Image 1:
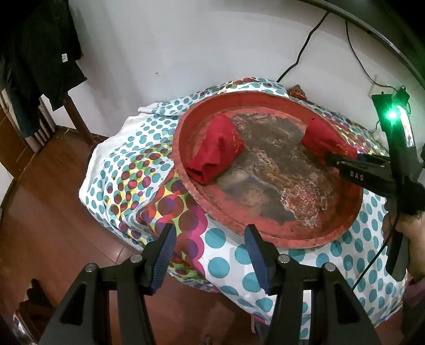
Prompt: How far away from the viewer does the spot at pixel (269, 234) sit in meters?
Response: Approx. 0.181 m

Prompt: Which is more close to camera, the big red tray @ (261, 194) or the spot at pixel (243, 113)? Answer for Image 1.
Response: The big red tray @ (261, 194)

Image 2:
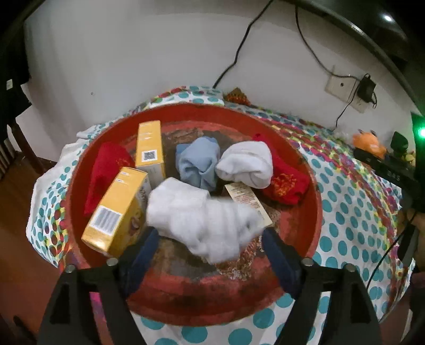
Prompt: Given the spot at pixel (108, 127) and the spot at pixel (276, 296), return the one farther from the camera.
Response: The spot at pixel (108, 127)

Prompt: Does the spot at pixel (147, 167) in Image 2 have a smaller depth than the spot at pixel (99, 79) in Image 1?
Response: Yes

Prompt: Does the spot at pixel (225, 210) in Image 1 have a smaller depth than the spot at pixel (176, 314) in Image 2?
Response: No

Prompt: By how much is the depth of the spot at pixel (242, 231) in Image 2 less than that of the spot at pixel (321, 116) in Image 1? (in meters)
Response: 0.143 m

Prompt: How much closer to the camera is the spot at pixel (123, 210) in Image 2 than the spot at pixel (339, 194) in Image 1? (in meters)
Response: 0.085 m

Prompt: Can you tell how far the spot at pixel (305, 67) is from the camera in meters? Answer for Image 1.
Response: Approx. 0.311 m

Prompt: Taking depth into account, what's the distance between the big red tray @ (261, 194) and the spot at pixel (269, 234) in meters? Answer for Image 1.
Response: Approx. 0.055 m

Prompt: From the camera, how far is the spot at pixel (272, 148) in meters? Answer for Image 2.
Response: Approx. 0.200 m

